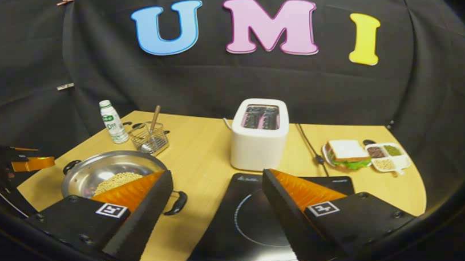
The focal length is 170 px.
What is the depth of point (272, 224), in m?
0.217
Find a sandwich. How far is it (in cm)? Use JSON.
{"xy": [346, 155], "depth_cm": 33.4}
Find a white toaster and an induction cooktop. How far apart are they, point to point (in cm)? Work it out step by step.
White toaster: pixel (260, 125), depth ≈ 37.7 cm
Induction cooktop: pixel (242, 240), depth ≈ 19.2 cm
Difference across the image ≈ 20.7 cm
Depth difference = 37.7 - 19.2 = 18.5 cm
Straight-line distance = √(difference across the image² + depth difference²) = √(20.7² + 18.5²) = 27.8 cm
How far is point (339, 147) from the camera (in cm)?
37.1
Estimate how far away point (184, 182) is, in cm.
36.7
